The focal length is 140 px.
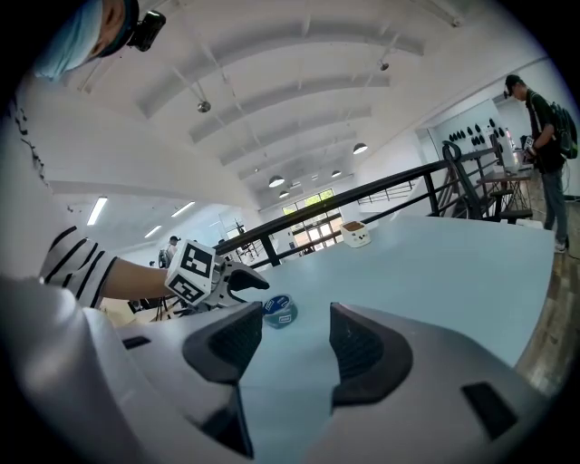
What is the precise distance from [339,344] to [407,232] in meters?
0.650

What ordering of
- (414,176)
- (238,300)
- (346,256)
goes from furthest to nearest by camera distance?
(414,176)
(346,256)
(238,300)

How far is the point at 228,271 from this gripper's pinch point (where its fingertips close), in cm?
21.3

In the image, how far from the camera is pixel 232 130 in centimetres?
290.5

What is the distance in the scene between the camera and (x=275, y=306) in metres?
0.362

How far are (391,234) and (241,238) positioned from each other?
0.874 m

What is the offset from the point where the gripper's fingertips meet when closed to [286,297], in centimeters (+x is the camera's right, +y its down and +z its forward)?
(-0.6, 12.7, 26.2)

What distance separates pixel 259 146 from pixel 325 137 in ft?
8.522

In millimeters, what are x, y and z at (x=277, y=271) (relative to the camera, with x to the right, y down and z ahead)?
(-74, 203, 732)

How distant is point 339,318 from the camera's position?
0.085m

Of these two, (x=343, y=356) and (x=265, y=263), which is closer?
(x=343, y=356)

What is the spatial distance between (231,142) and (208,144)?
650 millimetres

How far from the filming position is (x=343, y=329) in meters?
0.079

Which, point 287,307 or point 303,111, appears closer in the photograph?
point 287,307

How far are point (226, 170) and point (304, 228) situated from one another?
4.593m

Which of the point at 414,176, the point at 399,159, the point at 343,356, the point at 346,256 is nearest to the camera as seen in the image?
the point at 343,356

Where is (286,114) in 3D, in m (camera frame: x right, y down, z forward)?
(-0.125, -3.342, 3.111)

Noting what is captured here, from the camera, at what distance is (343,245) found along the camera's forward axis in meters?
0.713

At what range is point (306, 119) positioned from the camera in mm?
3528

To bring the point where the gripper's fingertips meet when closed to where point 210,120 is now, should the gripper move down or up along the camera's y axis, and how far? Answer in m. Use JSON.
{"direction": "up", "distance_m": 2.675}

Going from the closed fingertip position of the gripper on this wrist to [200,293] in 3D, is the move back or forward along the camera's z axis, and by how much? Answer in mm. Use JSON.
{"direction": "forward", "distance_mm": 80}

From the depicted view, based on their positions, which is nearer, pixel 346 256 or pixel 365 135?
pixel 346 256

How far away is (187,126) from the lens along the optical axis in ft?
6.974

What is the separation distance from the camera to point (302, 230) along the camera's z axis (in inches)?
283.36

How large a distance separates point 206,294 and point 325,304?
28.6cm

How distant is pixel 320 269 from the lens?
1.818 ft

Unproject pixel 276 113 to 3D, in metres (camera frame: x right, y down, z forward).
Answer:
(-0.385, -3.222, 2.956)
